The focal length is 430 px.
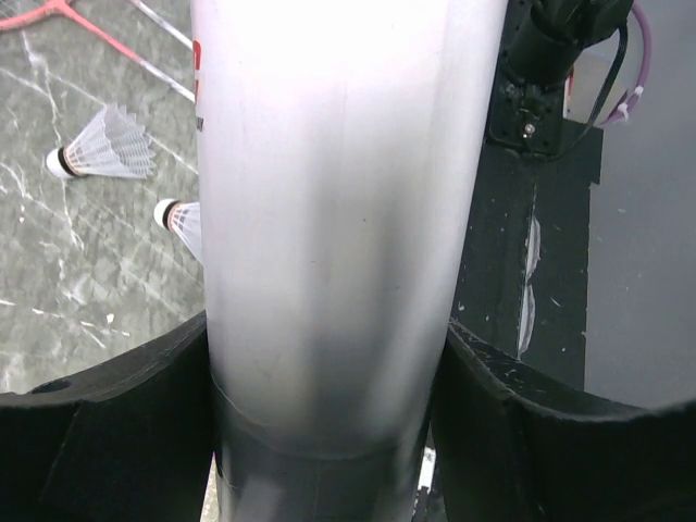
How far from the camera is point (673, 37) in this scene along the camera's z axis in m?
0.468

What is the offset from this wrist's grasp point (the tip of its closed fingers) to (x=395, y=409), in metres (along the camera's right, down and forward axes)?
(0.016, 0.014, -0.058)

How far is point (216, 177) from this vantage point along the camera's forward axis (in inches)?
2.98

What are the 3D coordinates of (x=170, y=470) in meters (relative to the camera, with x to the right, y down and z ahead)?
(-0.039, 0.046, 0.093)

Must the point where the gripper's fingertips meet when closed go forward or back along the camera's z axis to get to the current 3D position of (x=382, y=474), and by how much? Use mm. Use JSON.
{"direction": "back", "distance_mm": 51}

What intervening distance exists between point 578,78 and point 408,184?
480mm

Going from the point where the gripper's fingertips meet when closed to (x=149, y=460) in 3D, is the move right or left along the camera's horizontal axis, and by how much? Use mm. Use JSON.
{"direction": "left", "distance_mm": 33}

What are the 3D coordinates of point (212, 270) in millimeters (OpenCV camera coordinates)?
(-27, 1, 86)

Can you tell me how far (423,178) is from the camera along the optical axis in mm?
72

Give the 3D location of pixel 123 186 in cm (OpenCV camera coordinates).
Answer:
(-19.6, -6.8, 37.1)

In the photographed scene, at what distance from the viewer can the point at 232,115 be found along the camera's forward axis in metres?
0.069

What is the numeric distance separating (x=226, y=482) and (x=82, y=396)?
5.8 cm

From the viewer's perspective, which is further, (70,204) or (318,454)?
(70,204)

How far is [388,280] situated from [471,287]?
29.6 cm

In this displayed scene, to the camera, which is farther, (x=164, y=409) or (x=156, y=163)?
(x=156, y=163)

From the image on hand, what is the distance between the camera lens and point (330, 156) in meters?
0.067

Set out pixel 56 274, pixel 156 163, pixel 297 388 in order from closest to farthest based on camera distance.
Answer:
pixel 297 388 < pixel 56 274 < pixel 156 163

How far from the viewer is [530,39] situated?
38.4cm

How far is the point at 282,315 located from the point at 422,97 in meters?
0.044

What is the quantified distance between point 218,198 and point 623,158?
451 mm

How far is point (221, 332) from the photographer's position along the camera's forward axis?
0.091 meters

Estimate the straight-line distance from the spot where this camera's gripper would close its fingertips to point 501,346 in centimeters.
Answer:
23.5

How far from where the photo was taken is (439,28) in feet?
0.205

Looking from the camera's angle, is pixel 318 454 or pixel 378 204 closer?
pixel 378 204

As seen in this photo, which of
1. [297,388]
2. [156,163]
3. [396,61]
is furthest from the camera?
[156,163]

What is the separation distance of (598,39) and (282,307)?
385mm

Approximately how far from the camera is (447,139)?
0.233 ft
